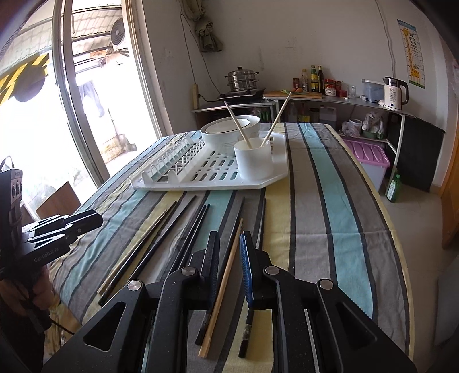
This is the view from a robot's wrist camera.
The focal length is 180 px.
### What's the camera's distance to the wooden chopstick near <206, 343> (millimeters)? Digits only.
125

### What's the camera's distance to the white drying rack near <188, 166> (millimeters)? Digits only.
411

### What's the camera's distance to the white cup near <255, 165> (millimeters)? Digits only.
303

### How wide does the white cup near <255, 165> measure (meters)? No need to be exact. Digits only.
0.06

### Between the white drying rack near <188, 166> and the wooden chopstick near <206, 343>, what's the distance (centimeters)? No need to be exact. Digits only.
36

